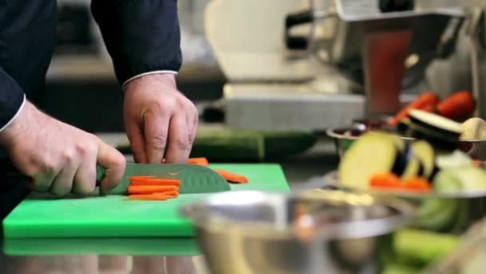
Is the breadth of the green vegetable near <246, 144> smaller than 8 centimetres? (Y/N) Y
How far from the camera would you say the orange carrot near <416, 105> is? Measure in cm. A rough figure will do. About 205 centimetres from the camera.
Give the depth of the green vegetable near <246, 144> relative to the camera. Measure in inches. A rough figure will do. Somewhere near 91 inches.
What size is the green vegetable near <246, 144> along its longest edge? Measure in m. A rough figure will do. Roughly 0.33 metres.
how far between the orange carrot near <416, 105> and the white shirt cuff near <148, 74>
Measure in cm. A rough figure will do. Straight line: 40 centimetres.
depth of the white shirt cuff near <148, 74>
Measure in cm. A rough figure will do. The white shirt cuff near <148, 74> sits about 209 centimetres away.
